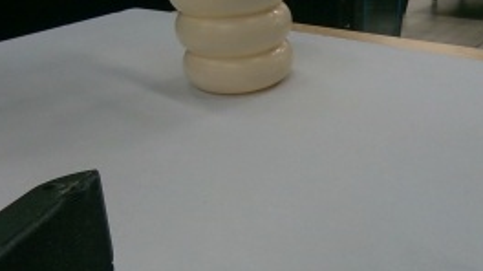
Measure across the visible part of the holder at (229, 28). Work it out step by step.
Actual size ~ 9.5 cm
Edge pixels: (176, 32), (288, 32)
Size in pixels = 288 - 176 = 112 px
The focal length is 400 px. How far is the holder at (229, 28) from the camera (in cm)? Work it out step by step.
Distance from the camera = focal length * actual size / size in pixels = 400 * 9.5 / 112 = 33.9 cm
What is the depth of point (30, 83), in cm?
41.7
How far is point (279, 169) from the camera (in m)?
0.253
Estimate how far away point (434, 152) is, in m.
0.256
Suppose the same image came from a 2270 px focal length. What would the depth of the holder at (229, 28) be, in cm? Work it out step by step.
Distance from the camera = focal length * actual size / size in pixels = 2270 * 9.5 / 112 = 192.5 cm
